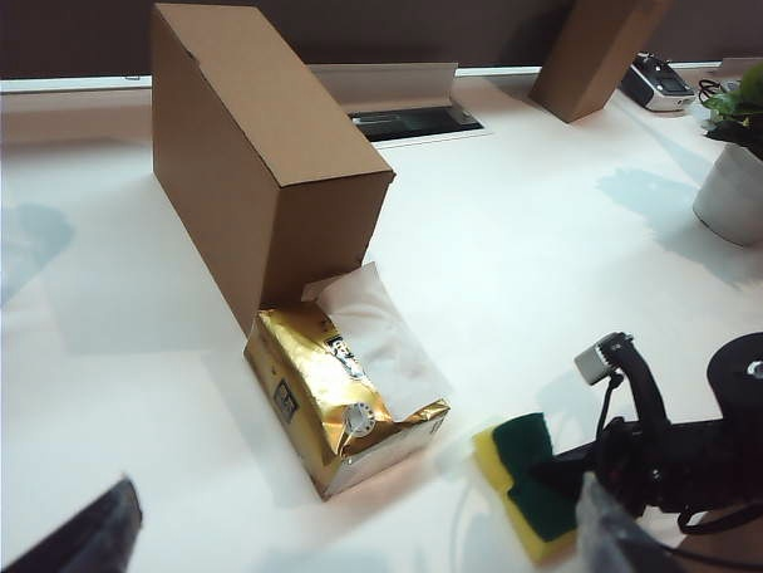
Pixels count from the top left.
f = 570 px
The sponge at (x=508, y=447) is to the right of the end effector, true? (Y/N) Y
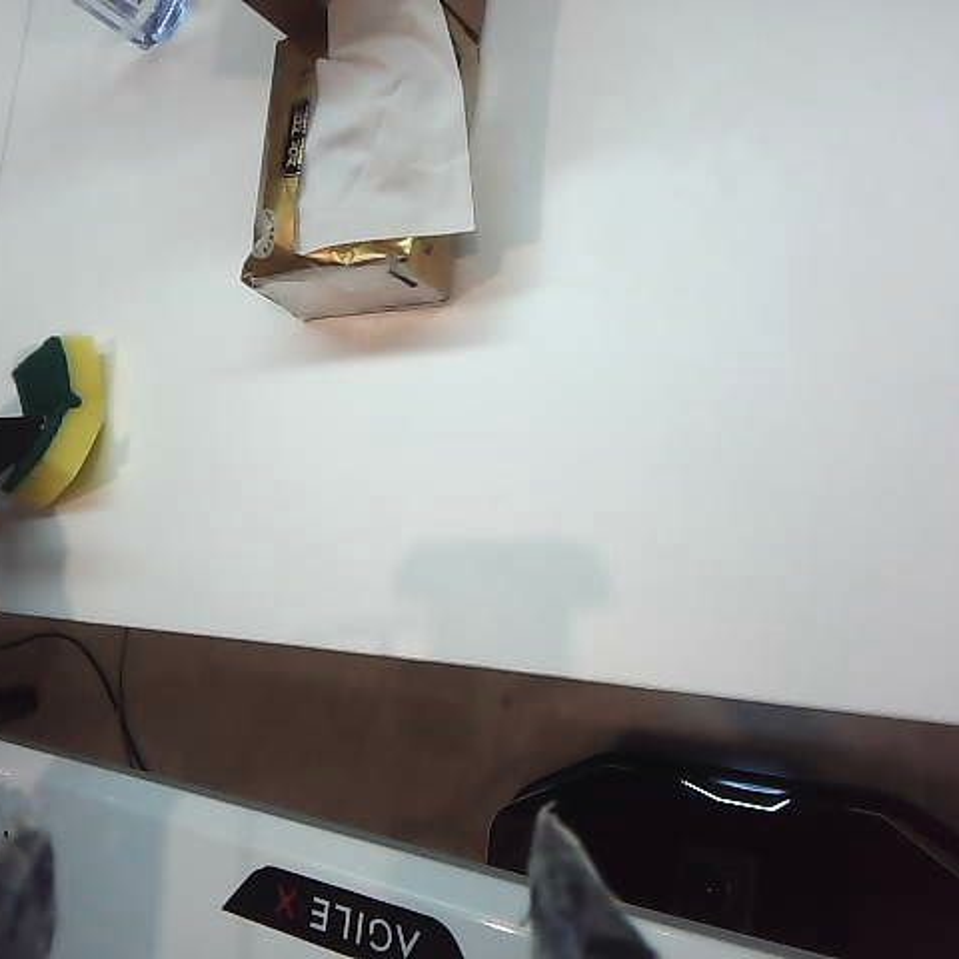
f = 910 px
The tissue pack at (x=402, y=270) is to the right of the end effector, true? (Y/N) Y
